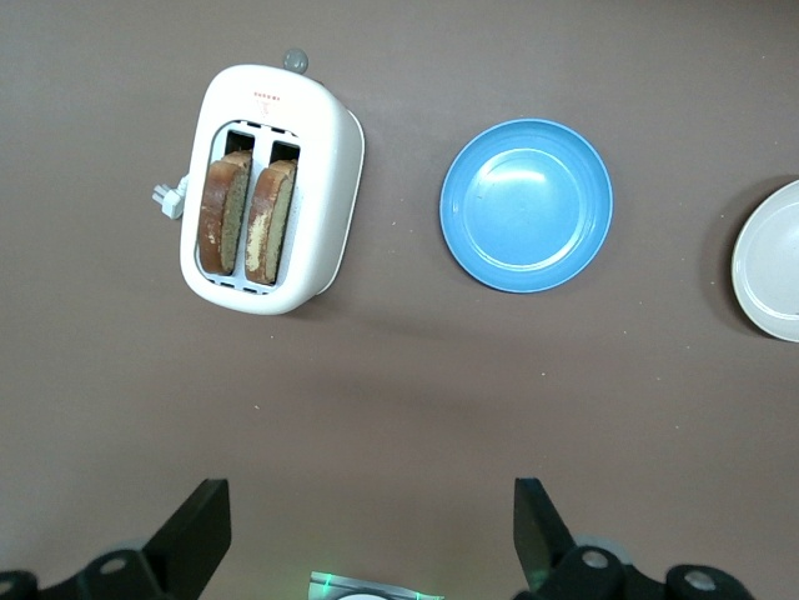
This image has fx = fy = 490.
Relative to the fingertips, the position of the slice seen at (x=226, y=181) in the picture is higher.
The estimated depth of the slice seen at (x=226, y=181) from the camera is 39.2 cm.
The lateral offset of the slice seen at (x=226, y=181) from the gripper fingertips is 13.4 cm to the left.
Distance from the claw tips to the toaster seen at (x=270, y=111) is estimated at 35.9 cm.
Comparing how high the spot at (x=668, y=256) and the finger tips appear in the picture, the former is higher.
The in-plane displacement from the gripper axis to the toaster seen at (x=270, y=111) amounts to 10.6 cm to the left and 20.7 cm up.
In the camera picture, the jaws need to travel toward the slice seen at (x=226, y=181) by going up.
